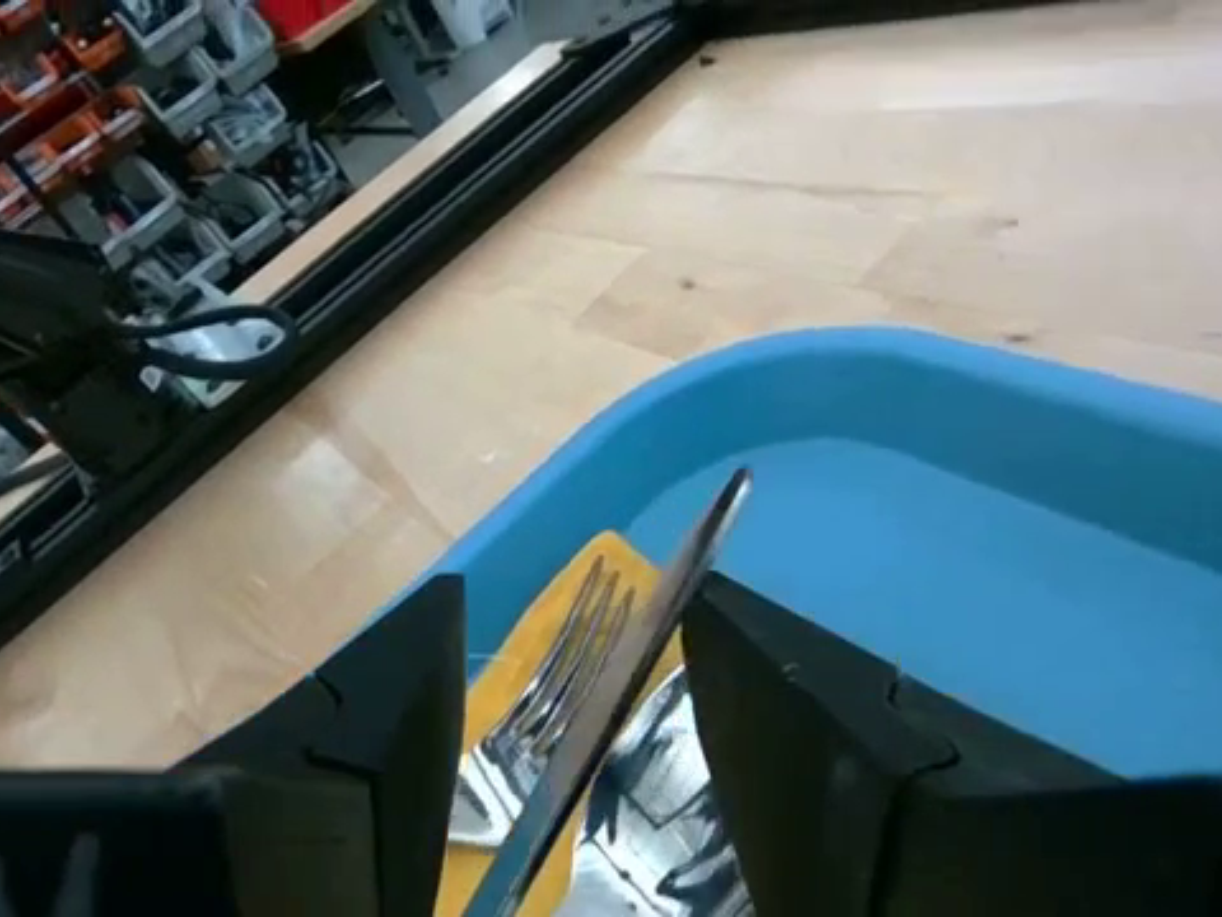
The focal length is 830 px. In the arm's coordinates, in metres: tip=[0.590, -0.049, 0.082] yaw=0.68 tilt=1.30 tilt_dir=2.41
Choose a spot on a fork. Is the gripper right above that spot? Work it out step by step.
Fork: pixel (502, 765)
Going straight down, the gripper lands at: (757, 851)
Gap right in the picture ≈ -0.046 m
Gap up in the picture ≈ 0.024 m
Picture right, in the arm's axes = (cos(yaw), sin(yaw)) = (cos(0.68), sin(0.68)) = (0.778, 0.629)
Picture up, in the arm's axes = (-sin(yaw), cos(yaw)) = (-0.629, 0.778)
Move = gap right * picture right + gap up * picture up = -0.046 * (0.778, 0.629) + 0.024 * (-0.629, 0.778) = (-0.051, -0.010) m
Target = tip + move = (0.590, -0.049) + (-0.051, -0.010) = (0.539, -0.059) m
Distance to move = sqrt((-0.051)^2 + (-0.010)^2) = 0.052 m
Lined up (within 0.02 m)? 0.052 >= 0.02, so no
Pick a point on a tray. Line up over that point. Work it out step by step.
Tray: pixel (1024, 513)
Going straight down, the gripper lands at: (757, 851)
Gap right in the picture ≈ 0.072 m
Gap up in the picture ≈ 0.054 m
Picture right, in the arm's axes = (cos(yaw), sin(yaw)) = (cos(0.68), sin(0.68)) = (0.778, 0.629)
Picture up, in the arm's axes = (-sin(yaw), cos(yaw)) = (-0.629, 0.778)
Move = gap right * picture right + gap up * picture up = 0.072 * (0.778, 0.629) + 0.054 * (-0.629, 0.778) = (0.022, 0.087) m
Target = tip + move = (0.590, -0.049) + (0.022, 0.087) = (0.612, 0.038) m
Distance to move = sqrt(0.022^2 + 0.087^2) = 0.090 m
Lined up already (within 0.02 m)? 0.090 >= 0.02, so no
